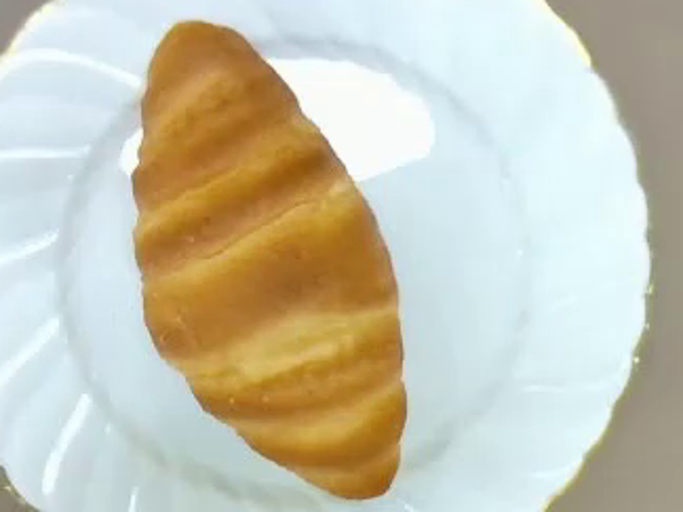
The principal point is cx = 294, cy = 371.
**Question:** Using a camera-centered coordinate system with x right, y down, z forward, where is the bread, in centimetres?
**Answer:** -0.7, -2.7, 18.8

